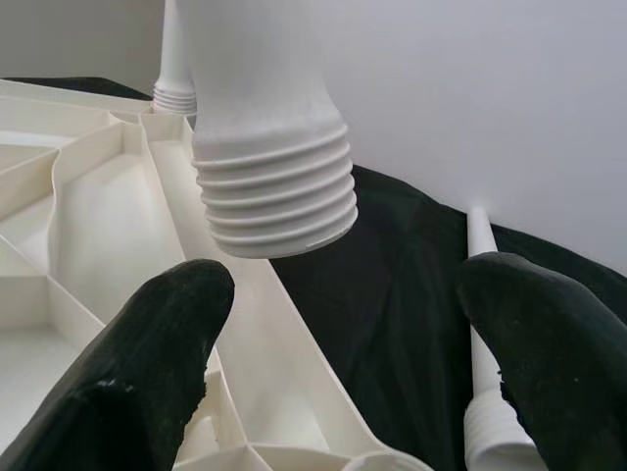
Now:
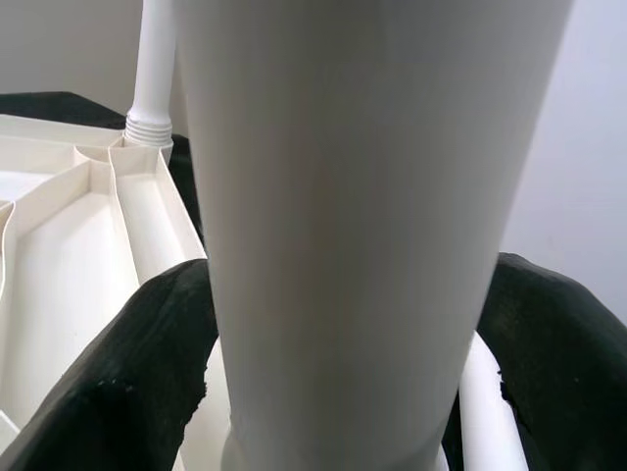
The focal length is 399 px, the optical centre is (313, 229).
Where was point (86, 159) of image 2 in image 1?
[120, 121]
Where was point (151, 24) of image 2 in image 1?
out of view
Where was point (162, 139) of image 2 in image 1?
[187, 107]
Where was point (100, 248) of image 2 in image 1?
[134, 195]
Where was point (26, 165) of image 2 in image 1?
[68, 130]
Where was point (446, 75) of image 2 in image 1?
out of view
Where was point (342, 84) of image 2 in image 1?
out of view
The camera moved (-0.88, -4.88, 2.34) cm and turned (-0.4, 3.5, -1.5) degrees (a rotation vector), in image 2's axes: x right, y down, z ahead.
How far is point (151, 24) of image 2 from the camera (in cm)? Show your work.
Same point in image 1: out of view, so can't triangulate
Depth by eye ≈ 35.5 cm
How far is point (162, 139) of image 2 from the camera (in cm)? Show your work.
Same point in image 1: (187, 107)
Lens distortion: small
Without the rotation = (187, 107) rotated by (0.4, -3.5, 1.5) degrees = (163, 98)
Parallax in y = 98 − 139 = -41 px
Pixels from centre = 98 − 229 = -131 px
Depth = (focal length × move down − pixels from centre × move ahead) / parallax = (399 × (-4.88) − (-131) × 2.34) / (-41) = (-1947.12 − (-306.54)) / (-41) = -1640.58 / (-41) = 40.0 cm
